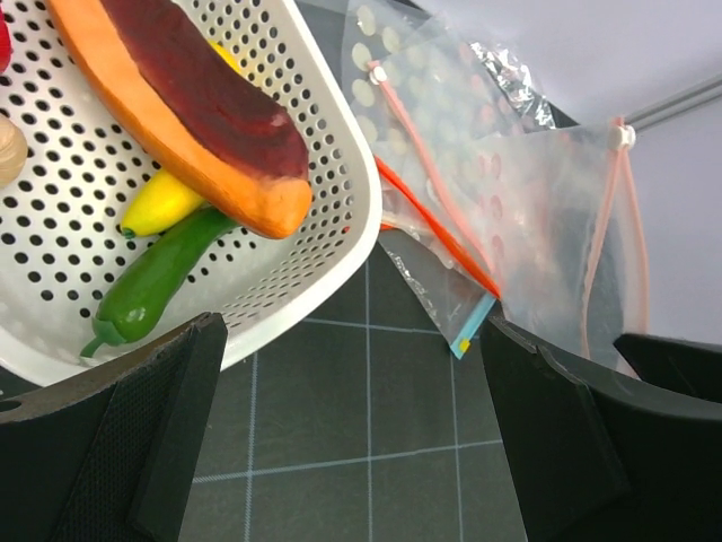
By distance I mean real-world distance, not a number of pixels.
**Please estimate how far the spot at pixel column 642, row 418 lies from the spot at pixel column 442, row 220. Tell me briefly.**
It comes to 406 mm.

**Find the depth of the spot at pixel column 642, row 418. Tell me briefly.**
About 67 mm from the camera.

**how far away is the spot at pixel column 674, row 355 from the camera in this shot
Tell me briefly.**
286 mm or so.

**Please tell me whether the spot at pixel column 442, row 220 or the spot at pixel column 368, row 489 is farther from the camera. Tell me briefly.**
The spot at pixel column 442, row 220 is deeper.

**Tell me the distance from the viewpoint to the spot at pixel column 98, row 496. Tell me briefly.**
Its depth is about 77 mm.

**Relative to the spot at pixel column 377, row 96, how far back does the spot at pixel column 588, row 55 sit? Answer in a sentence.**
The spot at pixel column 588, row 55 is 217 mm farther back.

